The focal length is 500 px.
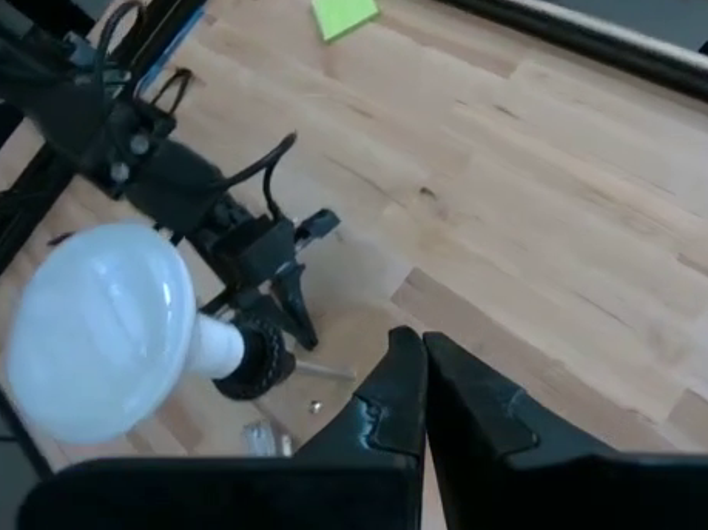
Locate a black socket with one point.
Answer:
[250,358]

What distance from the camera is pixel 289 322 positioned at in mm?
474

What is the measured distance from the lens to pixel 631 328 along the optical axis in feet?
1.348

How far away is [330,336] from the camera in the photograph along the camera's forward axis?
0.518m

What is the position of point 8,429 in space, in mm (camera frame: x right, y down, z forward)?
(-444, 212, 658)

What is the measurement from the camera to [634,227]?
0.432 m

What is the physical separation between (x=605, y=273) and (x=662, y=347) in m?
0.076

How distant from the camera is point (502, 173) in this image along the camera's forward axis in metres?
0.495

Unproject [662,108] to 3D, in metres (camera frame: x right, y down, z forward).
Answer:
(0.289, -0.147, 0.452)

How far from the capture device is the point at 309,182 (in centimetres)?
58.3

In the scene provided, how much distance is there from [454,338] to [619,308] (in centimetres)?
14.6

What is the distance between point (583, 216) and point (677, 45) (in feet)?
0.648

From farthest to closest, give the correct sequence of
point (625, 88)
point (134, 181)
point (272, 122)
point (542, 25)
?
point (272, 122), point (542, 25), point (625, 88), point (134, 181)

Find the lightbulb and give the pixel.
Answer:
[107, 335]

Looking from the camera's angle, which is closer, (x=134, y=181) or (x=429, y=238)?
(x=134, y=181)

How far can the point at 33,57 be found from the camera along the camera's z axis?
14.18 inches

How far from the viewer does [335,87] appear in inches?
23.95

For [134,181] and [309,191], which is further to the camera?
[309,191]

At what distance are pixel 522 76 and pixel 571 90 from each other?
0.054 m
